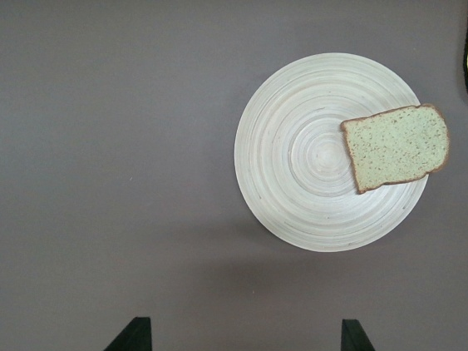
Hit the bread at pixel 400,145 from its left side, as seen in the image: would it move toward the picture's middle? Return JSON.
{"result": "no"}
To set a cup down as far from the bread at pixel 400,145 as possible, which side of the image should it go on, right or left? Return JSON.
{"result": "left"}
